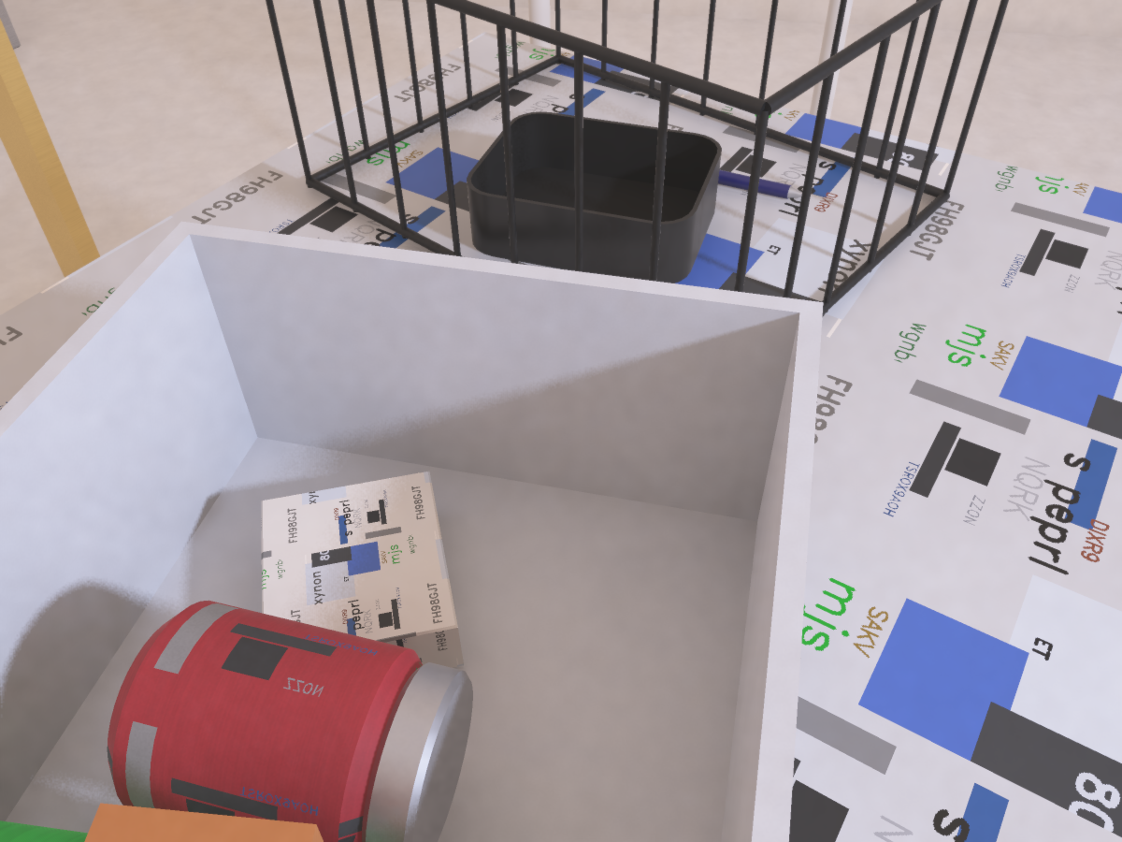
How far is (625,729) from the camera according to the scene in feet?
1.155

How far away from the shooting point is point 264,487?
0.442 meters

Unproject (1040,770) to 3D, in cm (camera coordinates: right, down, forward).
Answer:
(17.3, 12.6, 34.2)

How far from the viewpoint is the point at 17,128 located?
1.625 m

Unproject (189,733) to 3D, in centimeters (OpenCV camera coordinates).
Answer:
(-10.5, 8.8, 26.7)

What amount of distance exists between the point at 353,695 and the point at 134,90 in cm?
267.5

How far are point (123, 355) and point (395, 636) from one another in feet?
0.482

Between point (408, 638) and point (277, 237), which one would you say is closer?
point (408, 638)

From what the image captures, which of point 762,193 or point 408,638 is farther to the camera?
point 762,193

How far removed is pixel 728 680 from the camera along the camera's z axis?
0.366 m

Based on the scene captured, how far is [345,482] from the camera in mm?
443

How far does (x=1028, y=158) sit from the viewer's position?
2.196m

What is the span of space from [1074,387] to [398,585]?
35.9cm

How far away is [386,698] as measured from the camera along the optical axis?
0.896ft

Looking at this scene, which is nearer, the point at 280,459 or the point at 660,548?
the point at 660,548

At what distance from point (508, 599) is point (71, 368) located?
0.613ft

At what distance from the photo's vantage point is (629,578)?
0.401 meters
